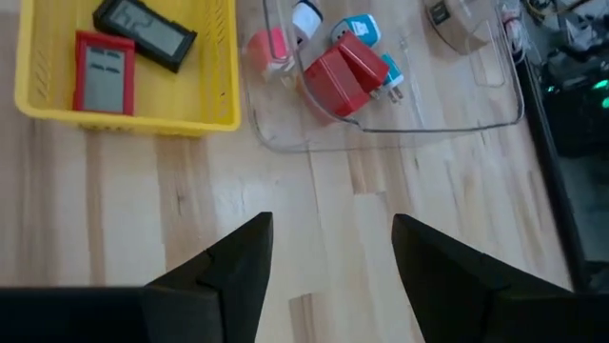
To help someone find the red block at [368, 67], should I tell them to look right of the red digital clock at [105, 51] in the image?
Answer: yes
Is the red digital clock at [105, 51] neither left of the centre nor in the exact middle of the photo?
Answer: no
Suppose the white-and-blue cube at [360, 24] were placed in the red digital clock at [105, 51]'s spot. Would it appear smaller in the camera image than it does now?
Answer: no
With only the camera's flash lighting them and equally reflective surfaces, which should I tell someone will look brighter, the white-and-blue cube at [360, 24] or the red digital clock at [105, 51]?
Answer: the red digital clock
